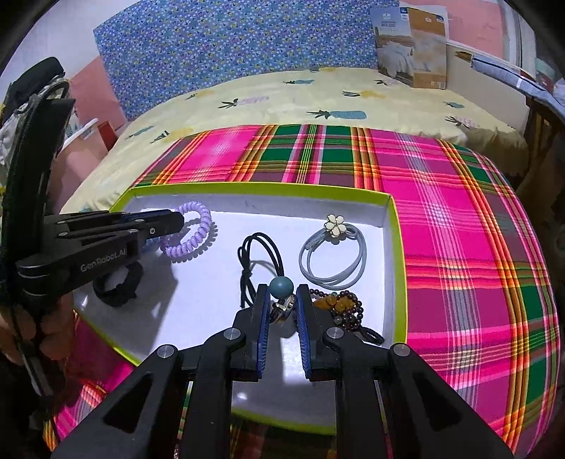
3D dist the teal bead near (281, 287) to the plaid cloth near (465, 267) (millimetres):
152
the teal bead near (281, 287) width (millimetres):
13
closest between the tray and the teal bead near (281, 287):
teal bead
